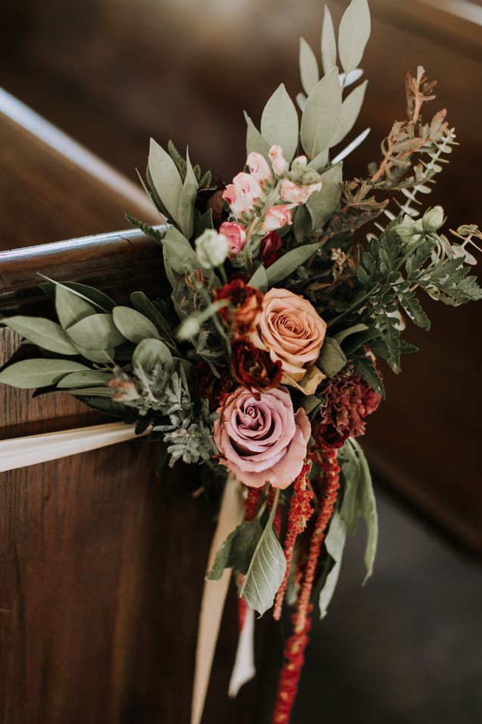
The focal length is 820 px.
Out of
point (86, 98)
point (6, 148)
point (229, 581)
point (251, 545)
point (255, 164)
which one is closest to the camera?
point (255, 164)

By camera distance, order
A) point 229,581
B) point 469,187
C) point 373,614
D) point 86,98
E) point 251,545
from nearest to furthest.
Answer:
1. point 251,545
2. point 229,581
3. point 469,187
4. point 373,614
5. point 86,98

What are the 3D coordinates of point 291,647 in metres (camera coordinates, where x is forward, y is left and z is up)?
(0.93, -0.06, -0.32)

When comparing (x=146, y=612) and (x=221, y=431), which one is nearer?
(x=221, y=431)

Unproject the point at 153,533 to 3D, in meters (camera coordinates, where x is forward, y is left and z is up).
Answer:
(0.96, 0.10, -0.20)

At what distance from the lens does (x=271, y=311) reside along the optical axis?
0.68m

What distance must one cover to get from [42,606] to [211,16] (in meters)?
1.98

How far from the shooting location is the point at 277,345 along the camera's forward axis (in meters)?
0.67

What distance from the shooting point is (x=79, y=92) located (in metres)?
2.74

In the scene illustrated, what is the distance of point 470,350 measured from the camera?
168 cm

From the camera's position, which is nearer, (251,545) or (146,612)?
(251,545)

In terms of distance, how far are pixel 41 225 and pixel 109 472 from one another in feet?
2.23

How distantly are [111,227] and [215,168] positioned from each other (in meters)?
1.15

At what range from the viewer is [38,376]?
2.35 feet

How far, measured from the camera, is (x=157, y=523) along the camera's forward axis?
37.6 inches

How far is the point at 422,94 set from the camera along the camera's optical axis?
27.5 inches

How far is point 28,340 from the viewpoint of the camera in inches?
27.4

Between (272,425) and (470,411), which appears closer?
(272,425)

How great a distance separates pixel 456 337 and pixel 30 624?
111cm

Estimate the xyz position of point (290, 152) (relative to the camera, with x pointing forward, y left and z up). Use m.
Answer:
(0.76, -0.05, 0.19)

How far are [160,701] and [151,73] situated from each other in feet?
6.56

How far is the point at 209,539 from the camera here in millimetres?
1011

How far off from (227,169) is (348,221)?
1.56 metres
